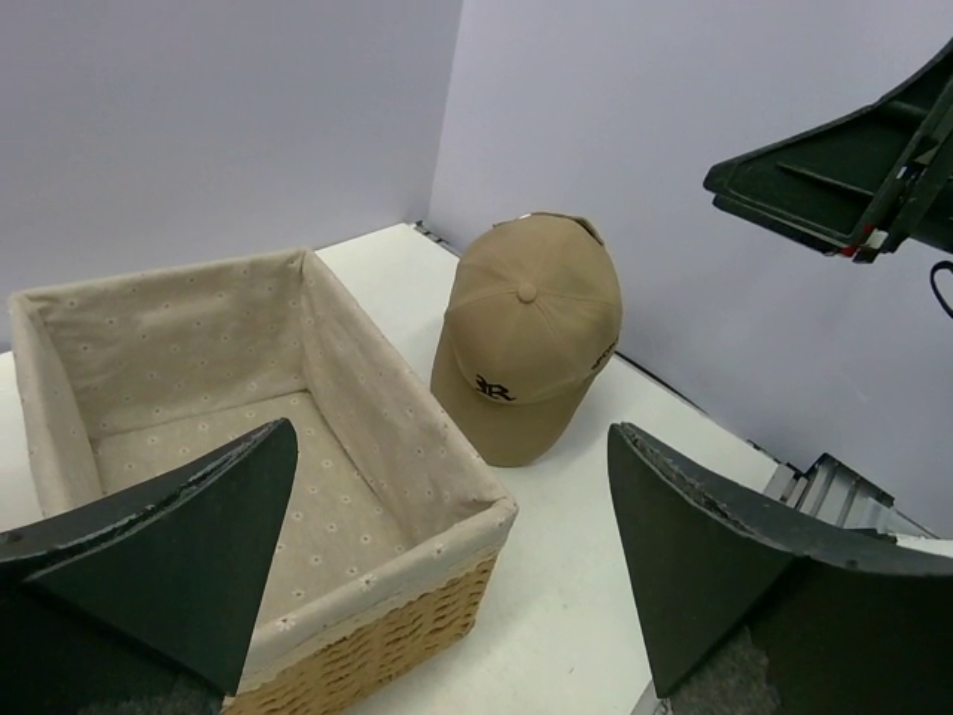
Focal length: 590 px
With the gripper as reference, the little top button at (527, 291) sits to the right.
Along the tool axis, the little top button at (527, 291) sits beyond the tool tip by 29.7 centimeters.
